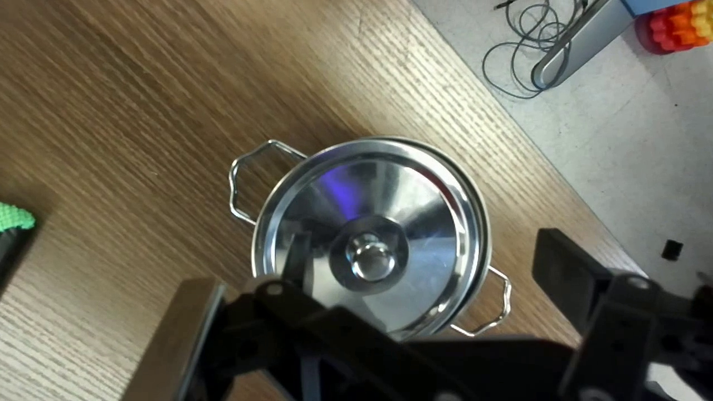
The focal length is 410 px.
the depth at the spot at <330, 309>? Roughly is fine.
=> 97 mm
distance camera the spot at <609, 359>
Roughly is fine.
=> 81 mm
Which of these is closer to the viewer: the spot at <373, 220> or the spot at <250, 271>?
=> the spot at <373, 220>
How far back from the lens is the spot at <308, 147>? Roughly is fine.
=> 203 mm
